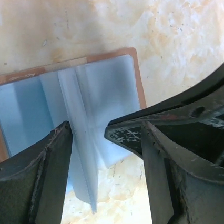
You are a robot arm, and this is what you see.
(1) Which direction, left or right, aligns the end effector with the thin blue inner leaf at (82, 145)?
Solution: Left
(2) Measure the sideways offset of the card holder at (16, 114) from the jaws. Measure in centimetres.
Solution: Left 6.6 cm
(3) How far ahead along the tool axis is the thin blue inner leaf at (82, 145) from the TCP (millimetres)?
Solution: Approx. 9 mm
